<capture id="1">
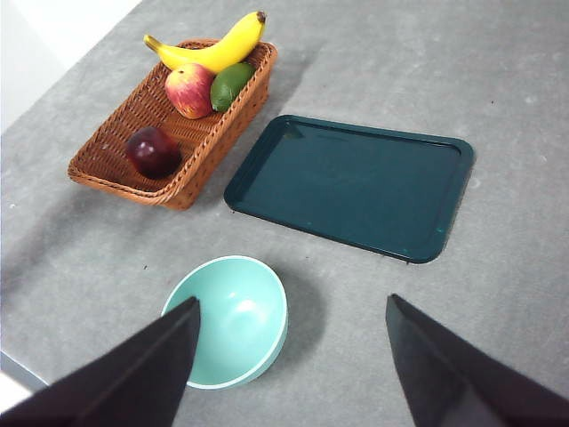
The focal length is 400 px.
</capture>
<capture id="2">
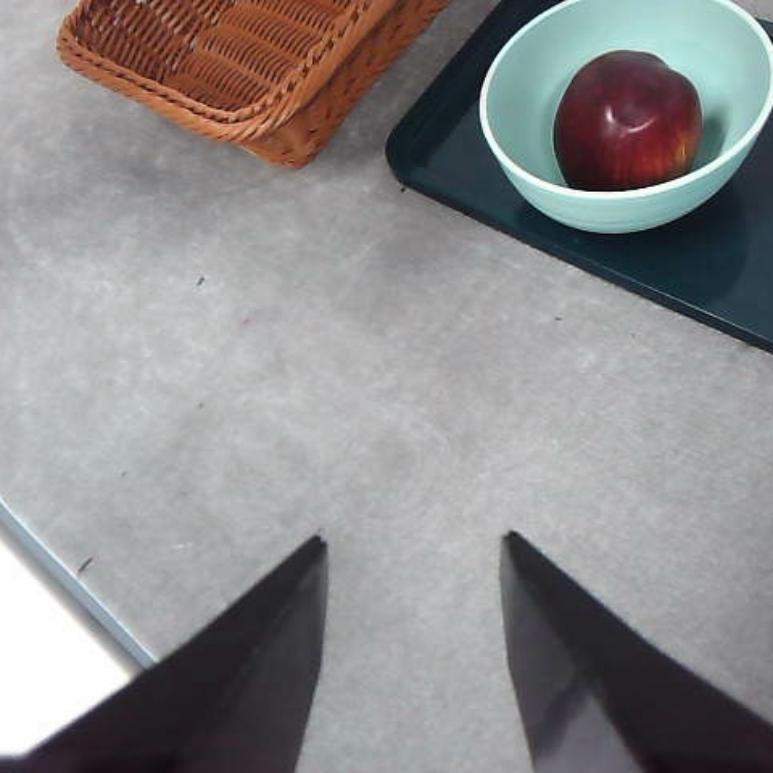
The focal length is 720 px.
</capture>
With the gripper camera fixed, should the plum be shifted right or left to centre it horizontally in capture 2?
Left.
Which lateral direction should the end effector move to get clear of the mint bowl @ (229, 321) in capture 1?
Right.
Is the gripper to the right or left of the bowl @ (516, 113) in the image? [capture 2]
Left.
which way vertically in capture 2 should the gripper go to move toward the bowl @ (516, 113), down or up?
Up.
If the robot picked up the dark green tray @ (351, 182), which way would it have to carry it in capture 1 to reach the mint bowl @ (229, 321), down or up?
Down.
